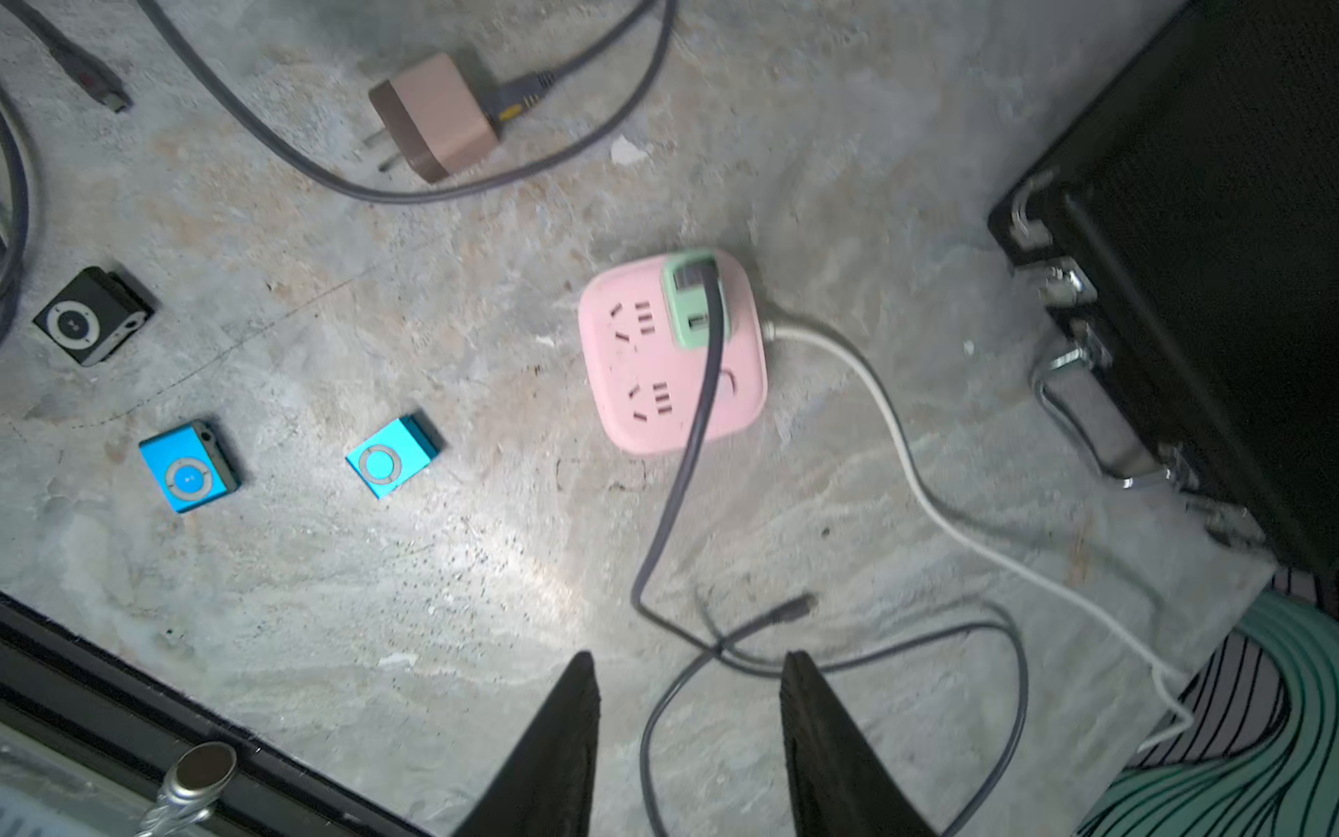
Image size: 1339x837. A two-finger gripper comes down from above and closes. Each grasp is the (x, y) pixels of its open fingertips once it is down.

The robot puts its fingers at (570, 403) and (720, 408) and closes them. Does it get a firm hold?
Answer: Yes

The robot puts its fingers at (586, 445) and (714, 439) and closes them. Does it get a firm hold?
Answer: Yes

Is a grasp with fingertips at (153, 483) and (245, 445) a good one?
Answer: Yes

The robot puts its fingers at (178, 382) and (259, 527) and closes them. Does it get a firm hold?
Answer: Yes

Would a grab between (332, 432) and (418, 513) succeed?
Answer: Yes

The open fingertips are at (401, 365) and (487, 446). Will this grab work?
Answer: No

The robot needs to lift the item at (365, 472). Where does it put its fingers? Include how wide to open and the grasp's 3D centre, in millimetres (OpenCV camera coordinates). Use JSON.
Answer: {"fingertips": [[368, 416], [428, 490]], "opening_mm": 51, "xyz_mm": [-164, 22, 273]}

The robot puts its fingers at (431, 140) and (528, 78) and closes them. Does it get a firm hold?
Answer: No

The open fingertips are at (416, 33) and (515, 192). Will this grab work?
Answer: Yes

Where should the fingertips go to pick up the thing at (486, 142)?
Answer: [[449, 50], [510, 166]]

